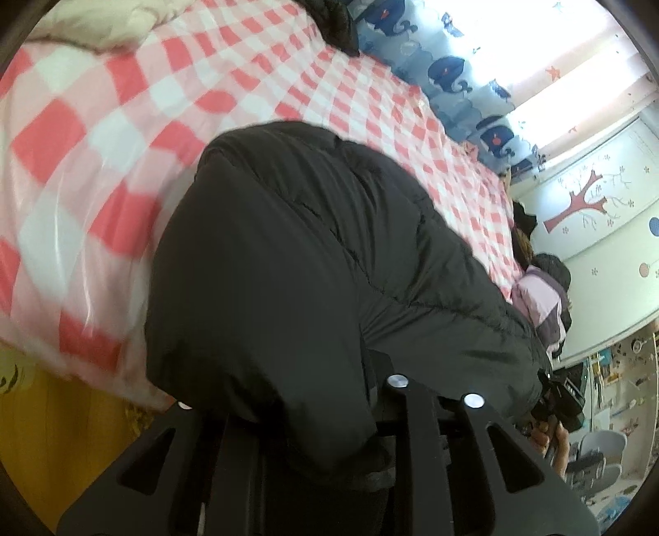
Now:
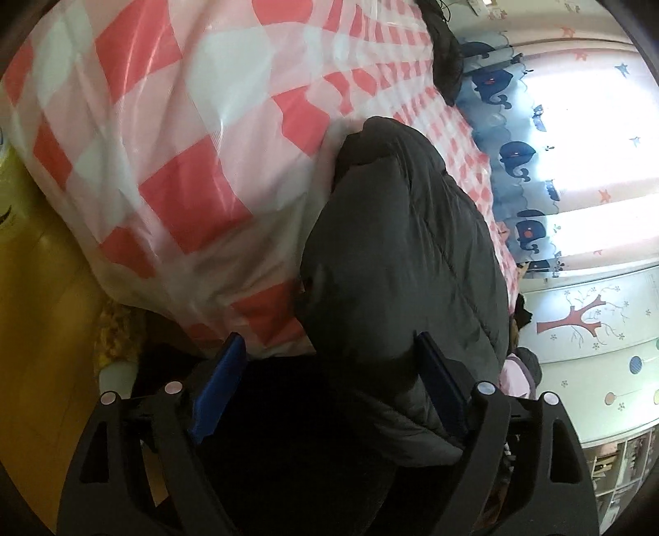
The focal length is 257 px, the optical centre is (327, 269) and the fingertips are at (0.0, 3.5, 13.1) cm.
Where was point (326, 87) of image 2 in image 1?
[153, 156]
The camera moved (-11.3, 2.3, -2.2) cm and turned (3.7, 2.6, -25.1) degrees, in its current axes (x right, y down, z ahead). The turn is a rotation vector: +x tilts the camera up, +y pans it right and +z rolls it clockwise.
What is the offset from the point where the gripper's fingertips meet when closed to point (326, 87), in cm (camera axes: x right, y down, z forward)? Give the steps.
In image 1: (153, 156)
Lens distortion: too large to triangulate
Depth by eye ≈ 20.7 cm
Right of the camera ≈ -0.1 cm
Down from the camera ≈ -17.9 cm
Offset = (right, down, depth) - fingertips = (-0.1, -17.9, 20.7) - (0.0, 3.5, 13.1) = (-0.1, -21.4, 7.6) cm
Would closing now pinch that exact spot? no
